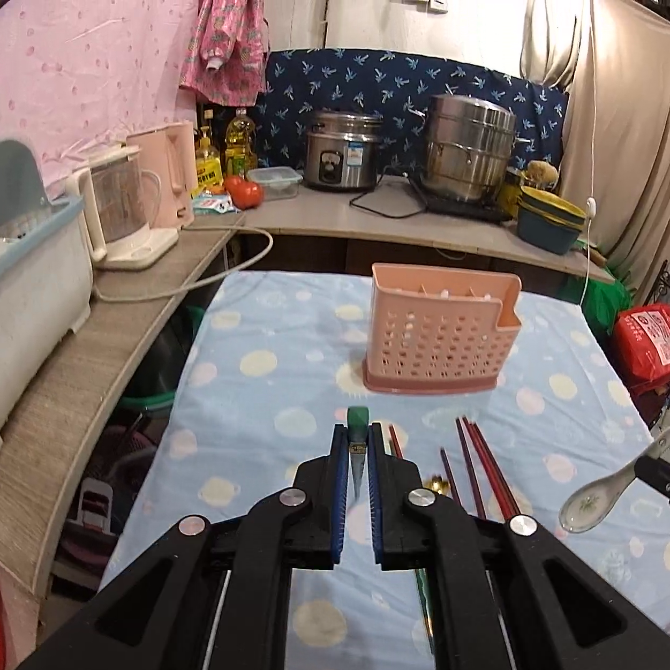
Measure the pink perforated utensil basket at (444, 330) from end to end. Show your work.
Actual size: about 15.9 cm
Edges: (437, 393), (449, 268)
Size in pixels = sqrt((449 - 437)^2 + (393 - 268)^2) = 126 px
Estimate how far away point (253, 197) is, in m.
0.79
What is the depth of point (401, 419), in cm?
38.7
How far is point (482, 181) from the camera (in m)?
0.83
